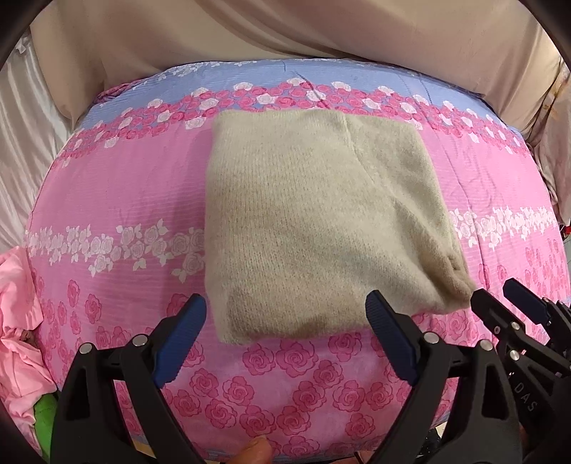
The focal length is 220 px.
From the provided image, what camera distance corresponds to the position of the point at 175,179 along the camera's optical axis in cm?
26.3

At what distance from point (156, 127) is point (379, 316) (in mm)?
421

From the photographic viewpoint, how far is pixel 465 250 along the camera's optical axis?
22.9cm

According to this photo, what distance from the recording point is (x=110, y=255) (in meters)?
0.217

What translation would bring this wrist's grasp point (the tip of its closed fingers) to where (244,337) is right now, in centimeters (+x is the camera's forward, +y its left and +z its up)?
(0.1, 2.7, -3.3)

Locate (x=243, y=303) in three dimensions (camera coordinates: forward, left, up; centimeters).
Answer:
(13.3, 2.7, -4.4)

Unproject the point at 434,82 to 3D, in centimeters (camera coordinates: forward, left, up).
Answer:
(39.5, -41.3, 41.8)

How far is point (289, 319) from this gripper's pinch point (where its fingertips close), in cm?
1.9

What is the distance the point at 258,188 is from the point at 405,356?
0.151m

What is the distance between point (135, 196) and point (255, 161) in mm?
191

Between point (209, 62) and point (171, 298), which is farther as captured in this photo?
point (209, 62)

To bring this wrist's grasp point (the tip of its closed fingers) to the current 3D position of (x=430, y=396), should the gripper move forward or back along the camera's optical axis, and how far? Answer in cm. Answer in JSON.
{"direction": "back", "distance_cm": 8.9}

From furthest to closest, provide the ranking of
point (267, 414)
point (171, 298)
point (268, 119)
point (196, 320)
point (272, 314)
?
point (268, 119), point (171, 298), point (267, 414), point (272, 314), point (196, 320)

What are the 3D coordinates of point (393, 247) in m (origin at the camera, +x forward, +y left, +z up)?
(0.155, -0.082, -0.010)

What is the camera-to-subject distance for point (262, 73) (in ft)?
1.226

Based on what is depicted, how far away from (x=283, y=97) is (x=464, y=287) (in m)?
0.379

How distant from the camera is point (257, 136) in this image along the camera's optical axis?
0.729 feet

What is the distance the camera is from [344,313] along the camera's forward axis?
0.451ft

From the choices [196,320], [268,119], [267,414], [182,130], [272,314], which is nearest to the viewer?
[196,320]

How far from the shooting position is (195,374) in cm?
17.2

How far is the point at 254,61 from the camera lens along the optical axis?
401mm

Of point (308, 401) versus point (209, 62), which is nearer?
point (308, 401)

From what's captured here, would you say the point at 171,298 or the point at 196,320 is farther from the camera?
the point at 171,298

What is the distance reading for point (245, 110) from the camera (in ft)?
1.053

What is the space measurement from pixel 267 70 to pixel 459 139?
43.4 cm

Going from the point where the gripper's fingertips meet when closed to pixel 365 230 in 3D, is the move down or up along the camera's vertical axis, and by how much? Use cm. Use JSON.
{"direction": "up", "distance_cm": 3.8}

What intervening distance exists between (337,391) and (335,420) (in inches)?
1.32
